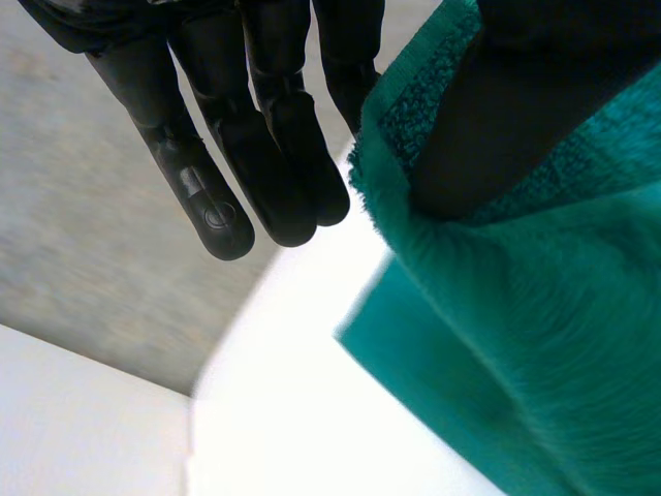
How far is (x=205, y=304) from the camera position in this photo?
2.119 feet

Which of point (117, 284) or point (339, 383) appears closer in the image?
point (339, 383)

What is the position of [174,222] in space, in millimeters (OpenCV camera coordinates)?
(-233, -43, 600)

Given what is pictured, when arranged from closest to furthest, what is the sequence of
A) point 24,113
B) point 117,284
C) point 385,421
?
1. point 385,421
2. point 24,113
3. point 117,284

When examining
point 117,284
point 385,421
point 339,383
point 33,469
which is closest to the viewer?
point 385,421

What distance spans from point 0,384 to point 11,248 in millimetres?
181

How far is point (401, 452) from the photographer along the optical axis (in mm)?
248

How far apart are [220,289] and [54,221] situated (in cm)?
24.7

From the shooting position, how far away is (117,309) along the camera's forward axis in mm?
603

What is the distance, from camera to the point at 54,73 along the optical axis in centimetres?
50.9

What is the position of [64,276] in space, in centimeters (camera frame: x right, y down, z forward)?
(-37.8, 3.5, 56.9)

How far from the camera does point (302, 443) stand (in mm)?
336

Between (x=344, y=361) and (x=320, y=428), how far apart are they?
2.23 inches

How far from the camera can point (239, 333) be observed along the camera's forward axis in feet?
2.02

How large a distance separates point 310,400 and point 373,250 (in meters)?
0.15

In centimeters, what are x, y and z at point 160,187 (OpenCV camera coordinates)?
(-24.6, -9.2, 58.2)

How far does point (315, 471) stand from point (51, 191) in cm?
49.7

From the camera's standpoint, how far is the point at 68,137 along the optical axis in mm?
530

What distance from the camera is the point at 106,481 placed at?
1.418ft

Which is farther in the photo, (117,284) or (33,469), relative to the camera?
(117,284)

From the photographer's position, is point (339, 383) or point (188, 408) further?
point (188, 408)

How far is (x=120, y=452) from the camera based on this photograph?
0.48 metres

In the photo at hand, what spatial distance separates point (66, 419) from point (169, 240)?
26.1 cm
